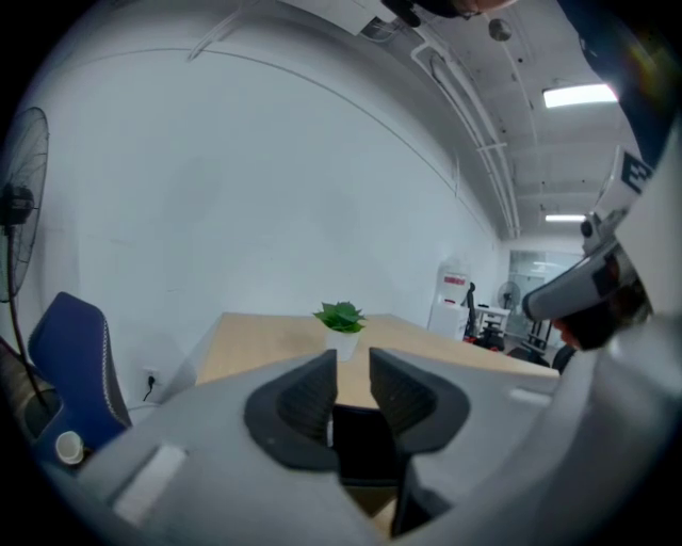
How much more distant than point (208,262) is point (335,131)? Tell me briefly.
Relative to point (208,262), point (335,131) is further back by 24.5 centimetres.

what is distance between point (388,330) and point (335,131)
Tell me briefly.
The distance of point (388,330) from point (335,131) is about 118.6 centimetres.

Find the distance between point (280,204) and the camera. Tell me briefly.
Point (280,204) sits 69.2 centimetres from the camera.

In this picture, how far from the camera is point (450,222)? Tell me briefly.
Relative to the camera, point (450,222) sits at a depth of 159.5 centimetres.

How far away from the viewer does point (337,266) sit? Tell me briefly.
Point (337,266) is at a depth of 88.2 centimetres.

Report the point-to-point distance between point (280,204) and point (450,222). Tell me briefly.
The 3D distance between point (280,204) and point (450,222) comes to 172.6 centimetres.

